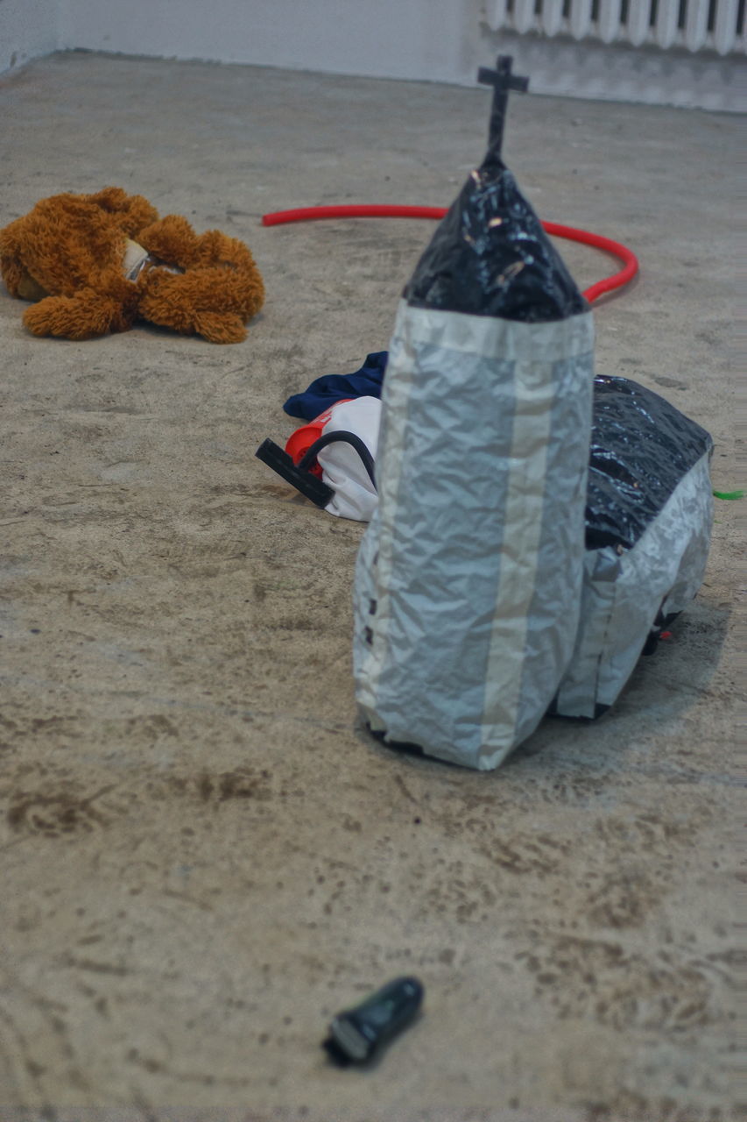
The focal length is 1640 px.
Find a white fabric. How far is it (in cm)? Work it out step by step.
Position in the image: (348, 459)
Opposite edges: (347, 517), (356, 397)
Size in pixels = √((356 - 347)² + (517 - 397)²) = 120 px
Real size ≈ 16.0 cm
Depth = focal length × real size / size in pixels = 1640 × 16.0 / 120 = 218.7 cm
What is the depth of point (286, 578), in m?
2.021
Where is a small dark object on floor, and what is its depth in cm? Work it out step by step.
Position in the image: (374, 1021)
Opposite edges: (331, 1056), (420, 983)
Size in pixels = √((420 - 331)² + (1056 - 983)²) = 115 px
Real size ≈ 9.9 cm
Depth = focal length × real size / size in pixels = 1640 × 9.9 / 115 = 141.2 cm
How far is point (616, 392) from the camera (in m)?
1.910
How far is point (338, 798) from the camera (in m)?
1.646
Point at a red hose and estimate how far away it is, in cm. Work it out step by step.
Position in the image: (440, 212)
Opposite edges: (263, 216), (636, 263)
Size in pixels = √((636 - 263)² + (263 - 216)²) = 376 px
Real size ≈ 77.8 cm
Depth = focal length × real size / size in pixels = 1640 × 77.8 / 376 = 339.3 cm
